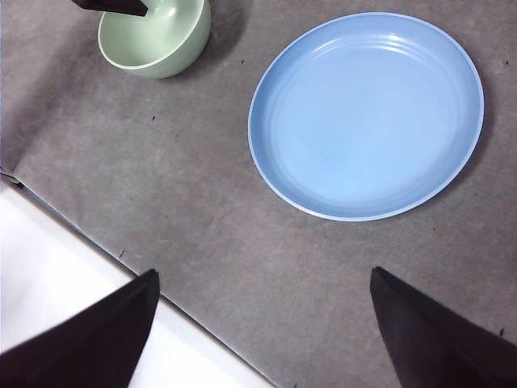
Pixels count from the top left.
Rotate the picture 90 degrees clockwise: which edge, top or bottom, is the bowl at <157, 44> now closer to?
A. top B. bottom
A
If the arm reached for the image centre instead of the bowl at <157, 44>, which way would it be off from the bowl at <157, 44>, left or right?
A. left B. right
B
